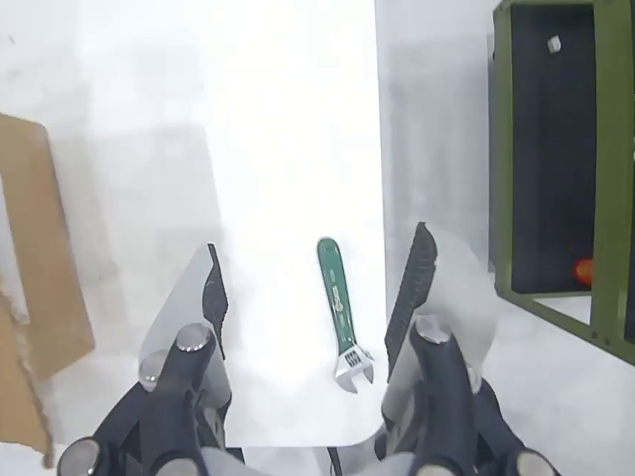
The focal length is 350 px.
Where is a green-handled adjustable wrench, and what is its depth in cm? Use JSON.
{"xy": [355, 361], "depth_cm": 33.3}
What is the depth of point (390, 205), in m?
0.93
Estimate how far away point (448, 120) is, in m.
0.89
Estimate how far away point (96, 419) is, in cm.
37.3
